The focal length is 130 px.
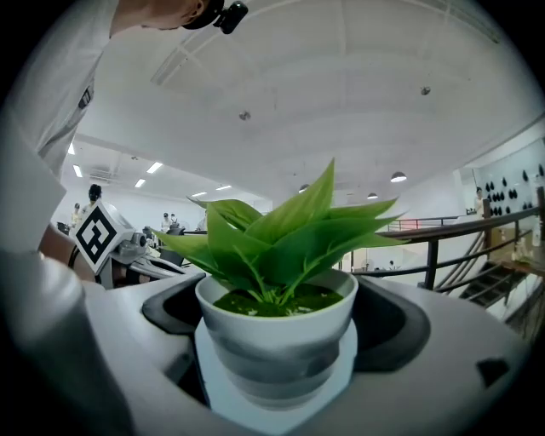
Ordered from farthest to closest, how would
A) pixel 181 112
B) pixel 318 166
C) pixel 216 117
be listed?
pixel 318 166
pixel 216 117
pixel 181 112

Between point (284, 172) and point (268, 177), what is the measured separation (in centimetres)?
91.1

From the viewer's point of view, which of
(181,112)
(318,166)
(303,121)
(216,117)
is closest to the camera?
(181,112)

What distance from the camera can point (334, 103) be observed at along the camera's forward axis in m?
2.13

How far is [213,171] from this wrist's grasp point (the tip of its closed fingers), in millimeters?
3023

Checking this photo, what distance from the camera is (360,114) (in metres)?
2.29

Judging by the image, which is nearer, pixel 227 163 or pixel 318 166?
pixel 227 163

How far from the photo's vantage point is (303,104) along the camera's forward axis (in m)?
2.24

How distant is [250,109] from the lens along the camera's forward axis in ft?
7.57

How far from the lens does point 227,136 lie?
8.962 feet

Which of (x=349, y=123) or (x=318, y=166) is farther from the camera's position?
(x=318, y=166)

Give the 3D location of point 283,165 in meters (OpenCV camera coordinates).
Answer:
(0.258, -1.944, 4.840)

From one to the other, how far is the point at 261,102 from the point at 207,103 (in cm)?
110.5

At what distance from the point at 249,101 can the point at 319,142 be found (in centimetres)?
236.0

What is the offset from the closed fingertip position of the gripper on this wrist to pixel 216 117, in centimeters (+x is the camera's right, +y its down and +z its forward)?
(-133.0, -224.6, 219.8)

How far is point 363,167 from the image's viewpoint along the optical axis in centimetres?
448.4

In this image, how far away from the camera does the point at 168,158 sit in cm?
164.8

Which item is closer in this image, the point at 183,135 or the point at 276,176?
the point at 183,135

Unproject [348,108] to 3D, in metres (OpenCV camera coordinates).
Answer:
(1.652, -2.445, 2.203)

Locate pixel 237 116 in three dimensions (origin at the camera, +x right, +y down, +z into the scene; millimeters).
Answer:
(-900, -2261, 2439)

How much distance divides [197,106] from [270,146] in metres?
2.35

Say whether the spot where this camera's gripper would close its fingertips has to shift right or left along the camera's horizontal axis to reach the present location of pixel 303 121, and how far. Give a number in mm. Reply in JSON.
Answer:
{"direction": "right", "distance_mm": 681}

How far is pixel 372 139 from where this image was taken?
9.873ft

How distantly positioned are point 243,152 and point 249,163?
1.264ft

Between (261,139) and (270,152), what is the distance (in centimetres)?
68.0

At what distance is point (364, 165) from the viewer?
4371 mm
